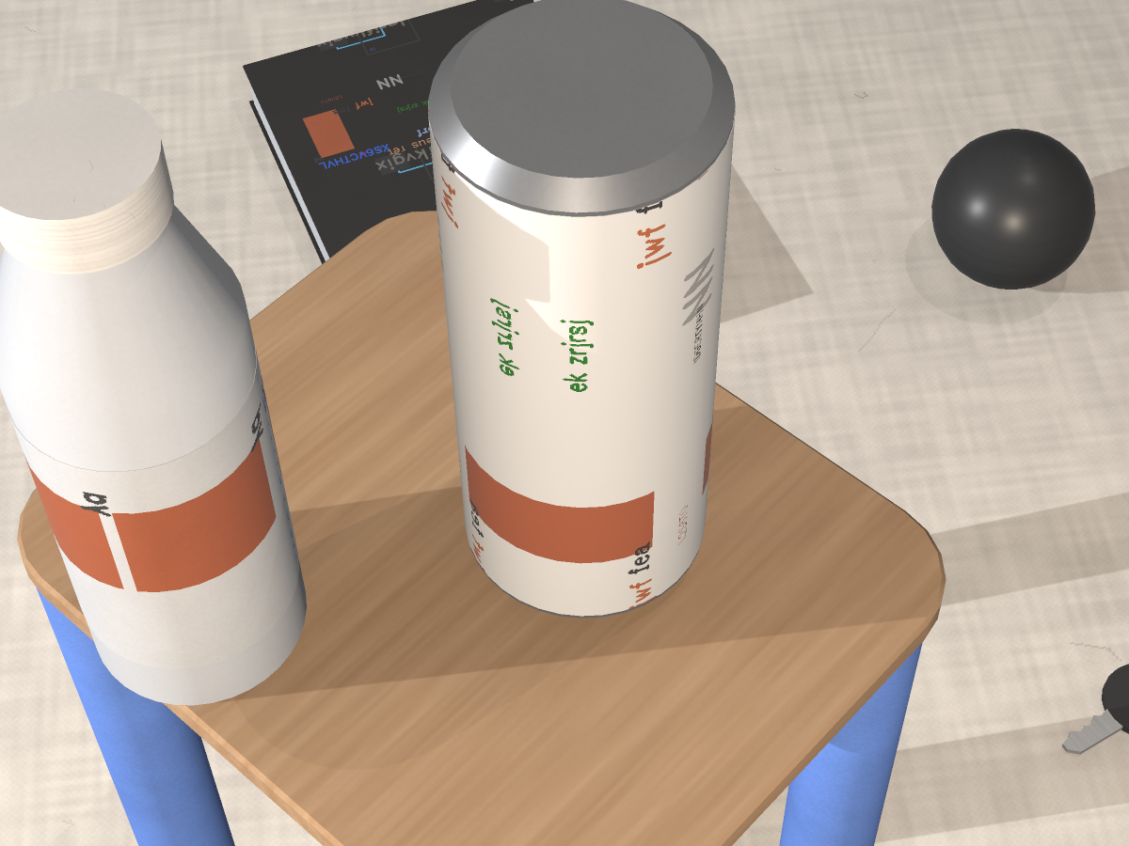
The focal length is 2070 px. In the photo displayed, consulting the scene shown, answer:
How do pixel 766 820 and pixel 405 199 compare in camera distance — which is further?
pixel 405 199

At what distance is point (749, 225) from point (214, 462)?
44.1cm

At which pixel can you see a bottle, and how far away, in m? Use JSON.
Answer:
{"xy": [141, 405], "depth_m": 0.356}

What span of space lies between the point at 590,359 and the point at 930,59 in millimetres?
511

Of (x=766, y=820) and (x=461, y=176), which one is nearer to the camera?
(x=461, y=176)

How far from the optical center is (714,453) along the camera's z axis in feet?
1.551

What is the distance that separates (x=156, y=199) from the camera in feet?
1.110

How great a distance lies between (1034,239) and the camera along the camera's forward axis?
0.727 meters

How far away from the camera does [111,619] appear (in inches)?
16.25

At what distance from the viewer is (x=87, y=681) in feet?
1.615

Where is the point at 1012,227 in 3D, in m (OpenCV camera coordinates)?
(0.157, -0.068, 0.726)

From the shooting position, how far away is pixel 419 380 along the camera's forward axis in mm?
487

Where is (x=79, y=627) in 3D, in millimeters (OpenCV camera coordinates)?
(-106, 45, 454)

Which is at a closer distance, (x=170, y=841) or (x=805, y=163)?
(x=170, y=841)

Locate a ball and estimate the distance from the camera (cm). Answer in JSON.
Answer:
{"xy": [1013, 209], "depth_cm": 72.4}

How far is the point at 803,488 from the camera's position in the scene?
1.531 feet

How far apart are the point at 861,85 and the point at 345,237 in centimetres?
22.4

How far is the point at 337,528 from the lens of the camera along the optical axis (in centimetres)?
46.2
